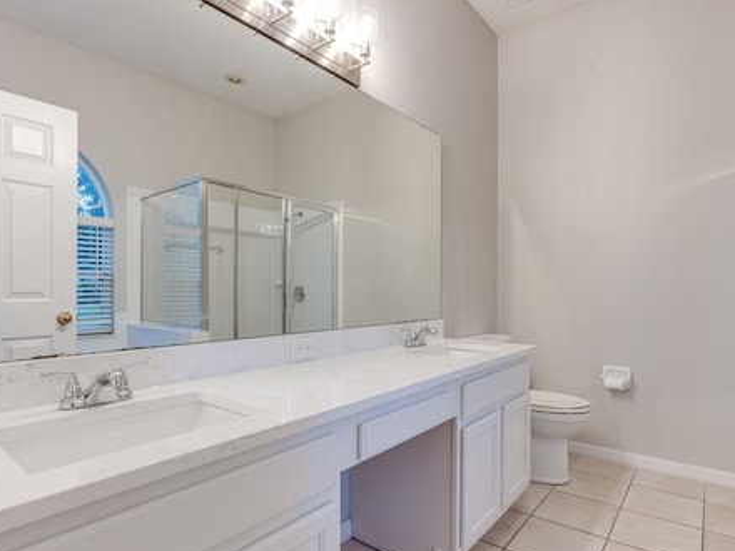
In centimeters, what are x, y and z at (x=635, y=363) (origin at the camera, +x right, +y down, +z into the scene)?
(160, 53, 254)

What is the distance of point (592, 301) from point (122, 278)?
255 cm

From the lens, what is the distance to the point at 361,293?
194 centimetres

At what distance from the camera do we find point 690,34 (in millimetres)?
2431

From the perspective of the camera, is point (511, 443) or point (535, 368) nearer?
point (511, 443)

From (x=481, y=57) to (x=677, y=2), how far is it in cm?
111

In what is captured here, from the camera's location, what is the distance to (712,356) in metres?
2.31

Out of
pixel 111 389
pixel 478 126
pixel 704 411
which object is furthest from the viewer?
pixel 478 126

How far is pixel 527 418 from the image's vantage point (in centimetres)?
200

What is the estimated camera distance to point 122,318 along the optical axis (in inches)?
46.8

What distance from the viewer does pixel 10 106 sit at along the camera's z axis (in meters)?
1.03

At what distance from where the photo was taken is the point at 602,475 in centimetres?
243

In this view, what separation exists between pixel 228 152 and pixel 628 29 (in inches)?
102

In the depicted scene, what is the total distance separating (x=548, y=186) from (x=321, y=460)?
252 cm

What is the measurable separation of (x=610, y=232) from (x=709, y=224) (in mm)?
490

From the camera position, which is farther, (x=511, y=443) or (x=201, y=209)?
(x=511, y=443)

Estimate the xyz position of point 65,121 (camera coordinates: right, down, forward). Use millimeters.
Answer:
(-725, -371, 1119)

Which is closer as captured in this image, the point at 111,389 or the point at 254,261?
the point at 111,389

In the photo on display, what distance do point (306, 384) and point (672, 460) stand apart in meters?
2.36

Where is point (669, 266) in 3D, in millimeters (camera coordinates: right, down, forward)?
(1729, -49, 2446)

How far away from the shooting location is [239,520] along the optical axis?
0.84 m

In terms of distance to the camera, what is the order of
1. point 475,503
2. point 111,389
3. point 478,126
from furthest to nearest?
point 478,126, point 475,503, point 111,389

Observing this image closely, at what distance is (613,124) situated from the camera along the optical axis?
8.75 feet
